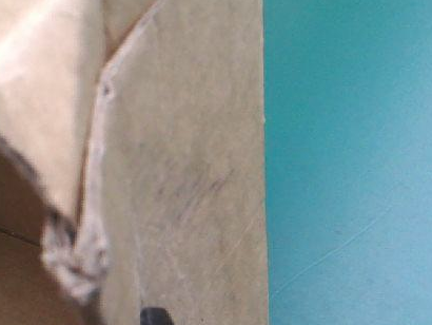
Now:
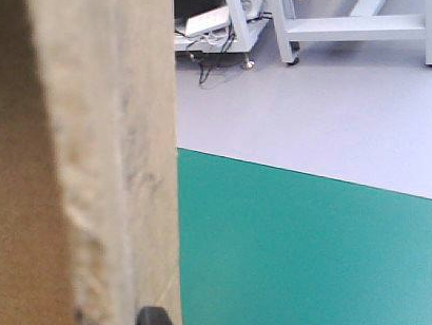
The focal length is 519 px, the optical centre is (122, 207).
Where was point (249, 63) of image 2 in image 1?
out of view
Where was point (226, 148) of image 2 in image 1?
out of view
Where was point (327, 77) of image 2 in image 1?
out of view
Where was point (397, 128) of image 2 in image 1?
out of view
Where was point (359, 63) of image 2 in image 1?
out of view
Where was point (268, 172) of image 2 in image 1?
out of view
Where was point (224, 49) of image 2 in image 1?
out of view
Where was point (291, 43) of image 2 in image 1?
out of view
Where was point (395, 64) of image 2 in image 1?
out of view
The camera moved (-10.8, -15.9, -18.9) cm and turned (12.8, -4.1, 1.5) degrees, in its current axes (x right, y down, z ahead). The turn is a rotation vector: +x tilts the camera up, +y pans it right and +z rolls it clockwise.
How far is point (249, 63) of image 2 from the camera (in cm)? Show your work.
Match in image 1: out of view, so can't triangulate
Estimated depth: about 231.2 cm
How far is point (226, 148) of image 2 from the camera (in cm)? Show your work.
Match in image 1: out of view, so can't triangulate
Estimated depth: about 200.8 cm
